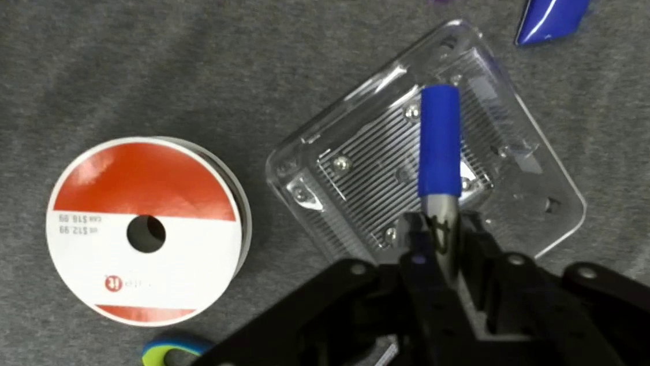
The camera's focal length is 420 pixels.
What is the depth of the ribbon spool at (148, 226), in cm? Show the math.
True size ≈ 9.9 cm
Endpoints: (148, 137), (148, 326)
Apparent size = 326 - 137 = 189 px
Depth = focal length × true size / apparent size = 420 × 9.9 / 189 = 22.0 cm
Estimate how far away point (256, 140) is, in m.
0.238
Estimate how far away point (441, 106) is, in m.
0.173
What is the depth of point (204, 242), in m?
0.218
